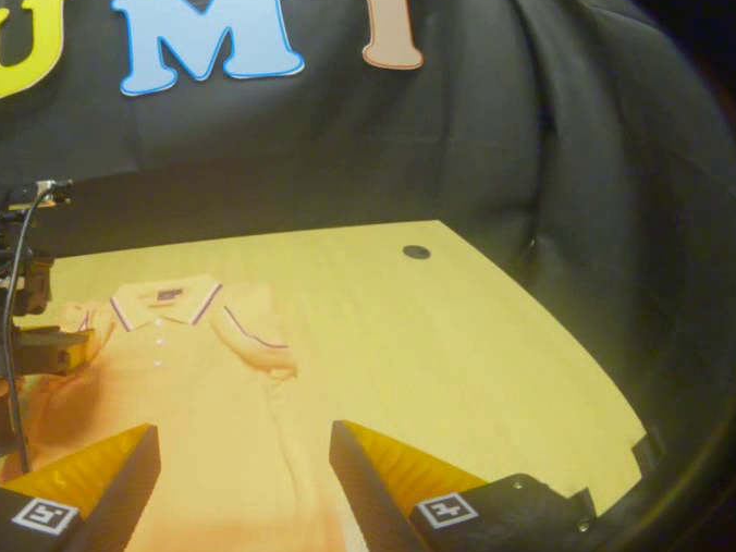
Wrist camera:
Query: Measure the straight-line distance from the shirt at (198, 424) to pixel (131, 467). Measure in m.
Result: Best guess: 0.248 metres.
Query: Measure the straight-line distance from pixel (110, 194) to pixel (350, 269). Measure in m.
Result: Best guess: 0.499 metres.
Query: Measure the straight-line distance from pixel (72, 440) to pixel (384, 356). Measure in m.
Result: Best guess: 0.381 metres.
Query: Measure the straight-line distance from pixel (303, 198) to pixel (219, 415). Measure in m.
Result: Best guess: 0.522 metres.
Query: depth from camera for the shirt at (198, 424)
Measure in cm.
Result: 29.5 centimetres.
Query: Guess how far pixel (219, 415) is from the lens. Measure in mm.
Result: I'd estimate 311 millimetres.
